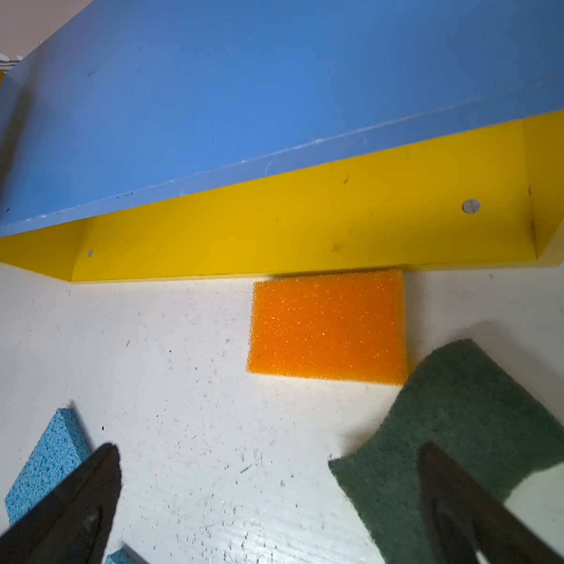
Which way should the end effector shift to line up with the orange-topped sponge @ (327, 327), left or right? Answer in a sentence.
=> The side of the gripper that the orange-topped sponge @ (327, 327) is on is the right.
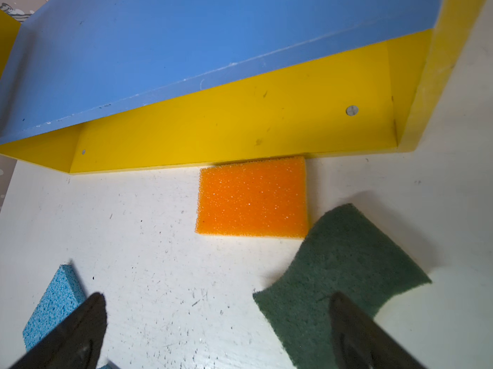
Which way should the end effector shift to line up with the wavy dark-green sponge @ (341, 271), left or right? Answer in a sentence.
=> The side of the gripper that the wavy dark-green sponge @ (341, 271) is on is the right.
